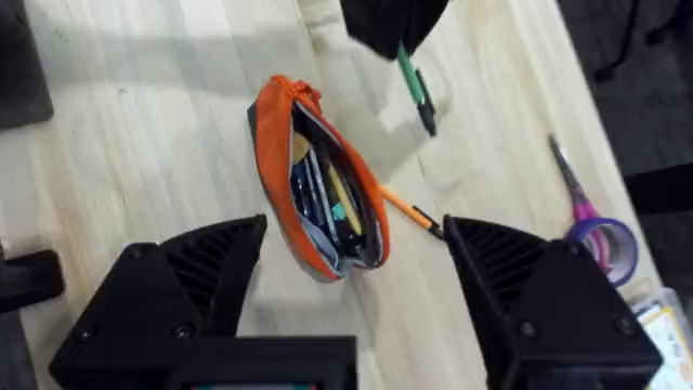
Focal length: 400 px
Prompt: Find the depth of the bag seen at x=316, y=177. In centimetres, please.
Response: 43.5 cm

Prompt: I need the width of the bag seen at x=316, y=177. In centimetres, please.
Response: 10.2 cm

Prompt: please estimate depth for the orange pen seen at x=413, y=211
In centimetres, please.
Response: 49.0 cm

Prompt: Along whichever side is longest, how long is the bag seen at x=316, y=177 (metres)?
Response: 0.221 m

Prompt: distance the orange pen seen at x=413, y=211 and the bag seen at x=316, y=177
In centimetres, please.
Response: 13.3 cm

